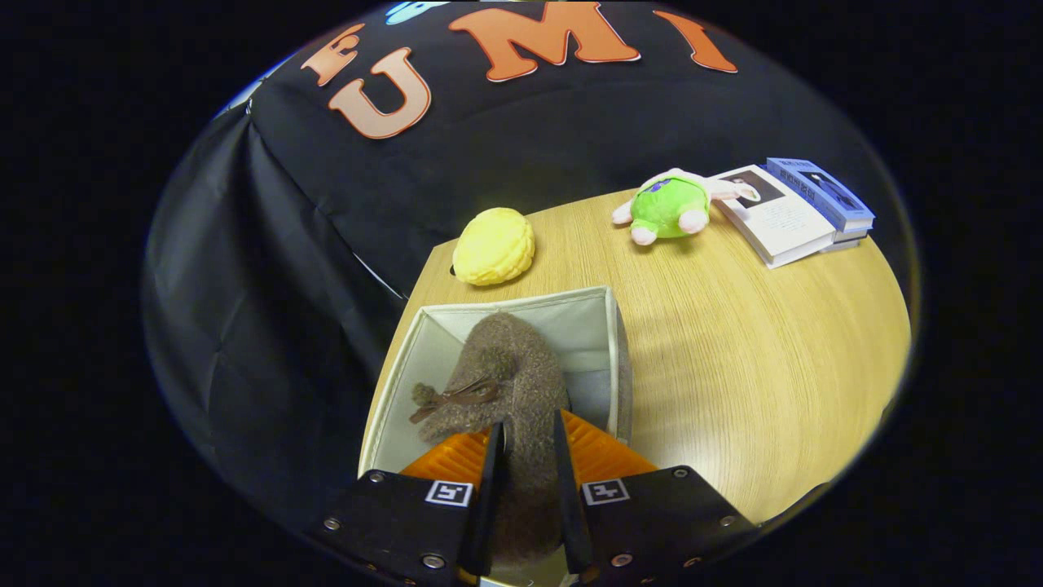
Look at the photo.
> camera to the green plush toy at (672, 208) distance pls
31cm
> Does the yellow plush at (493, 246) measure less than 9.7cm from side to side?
no
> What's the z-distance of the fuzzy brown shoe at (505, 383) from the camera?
15cm
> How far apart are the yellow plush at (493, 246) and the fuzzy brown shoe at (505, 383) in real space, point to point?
32cm
